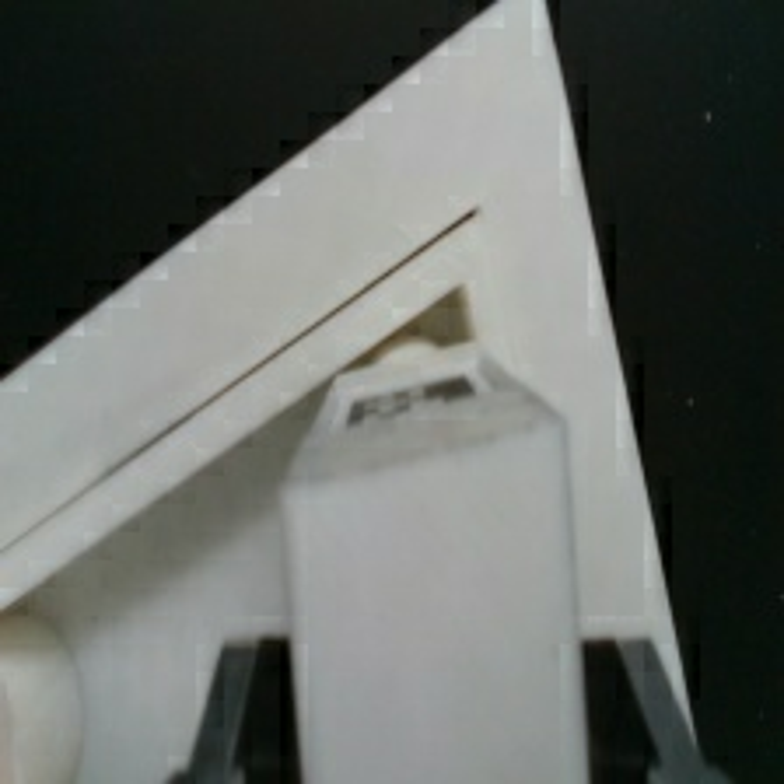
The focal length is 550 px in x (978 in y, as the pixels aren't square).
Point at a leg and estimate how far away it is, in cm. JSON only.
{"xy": [421, 579], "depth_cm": 5.9}
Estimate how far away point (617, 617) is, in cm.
12.3
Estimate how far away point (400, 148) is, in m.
0.12
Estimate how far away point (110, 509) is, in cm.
12.9
